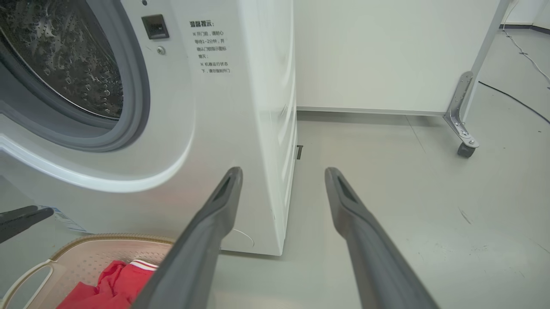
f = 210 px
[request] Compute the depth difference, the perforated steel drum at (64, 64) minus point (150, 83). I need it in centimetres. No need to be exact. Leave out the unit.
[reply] 20
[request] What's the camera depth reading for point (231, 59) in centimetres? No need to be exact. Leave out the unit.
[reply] 19
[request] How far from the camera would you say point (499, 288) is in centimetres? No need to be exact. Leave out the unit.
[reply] 38
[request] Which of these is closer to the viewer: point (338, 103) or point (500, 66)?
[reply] point (338, 103)
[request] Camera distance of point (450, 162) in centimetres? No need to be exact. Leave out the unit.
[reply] 66
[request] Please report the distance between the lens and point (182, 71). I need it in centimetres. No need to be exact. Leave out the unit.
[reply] 22
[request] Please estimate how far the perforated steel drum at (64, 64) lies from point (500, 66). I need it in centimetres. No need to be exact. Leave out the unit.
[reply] 205
